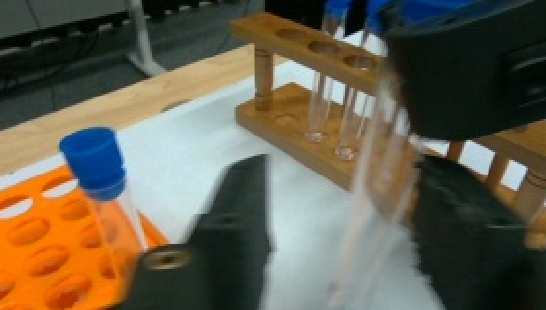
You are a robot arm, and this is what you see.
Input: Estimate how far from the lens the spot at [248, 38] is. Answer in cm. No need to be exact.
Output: Around 30 centimetres.
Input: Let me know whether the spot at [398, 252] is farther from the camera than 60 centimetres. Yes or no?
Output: No
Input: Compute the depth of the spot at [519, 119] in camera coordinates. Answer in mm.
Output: Roughly 76 millimetres from the viewpoint.
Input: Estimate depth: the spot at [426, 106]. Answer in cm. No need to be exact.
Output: The spot at [426, 106] sits about 8 centimetres away.
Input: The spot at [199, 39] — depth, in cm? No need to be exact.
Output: It's 209 centimetres away.
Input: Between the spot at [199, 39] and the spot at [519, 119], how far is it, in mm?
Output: The distance is about 2121 millimetres.
